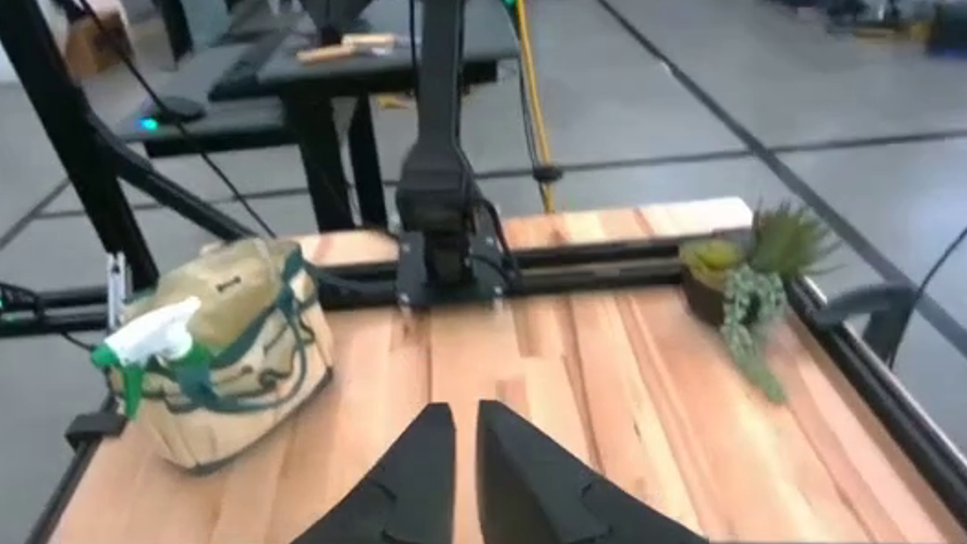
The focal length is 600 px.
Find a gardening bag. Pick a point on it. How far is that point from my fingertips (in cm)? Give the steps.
Where the fingertips would meet: pixel (467, 426), depth: about 10.9 cm
Gardening bag: pixel (212, 410), depth: about 48.5 cm
Ahead = object depth - fingertip depth = 48.5 - 10.9 = 37.6 cm
Right of the fingertips: about -17.0 cm
Down from the fingertips: about 5.1 cm
Distance = sqrt(ahead^2 + right^2 + down^2) = sqrt(37.6^2 + (-17.0)^2 + 5.1^2) = 41.6 cm
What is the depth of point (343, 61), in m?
1.027
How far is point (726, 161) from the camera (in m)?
2.725
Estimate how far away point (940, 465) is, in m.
0.460
